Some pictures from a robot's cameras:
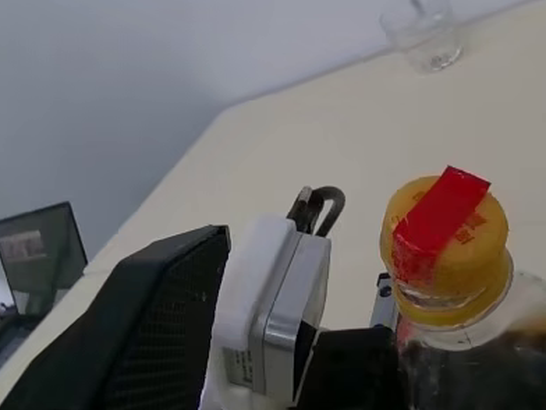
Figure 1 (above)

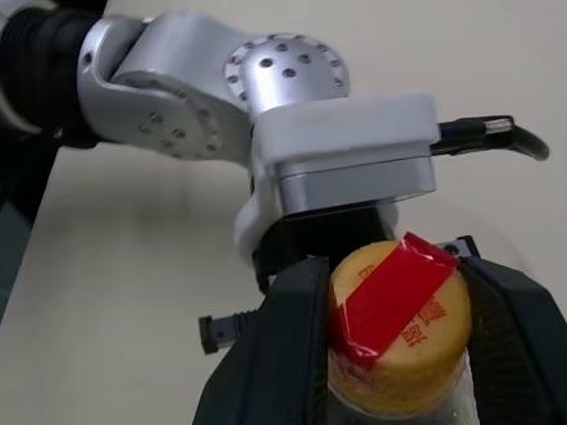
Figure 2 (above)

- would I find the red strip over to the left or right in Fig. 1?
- right
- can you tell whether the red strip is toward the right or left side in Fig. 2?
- right
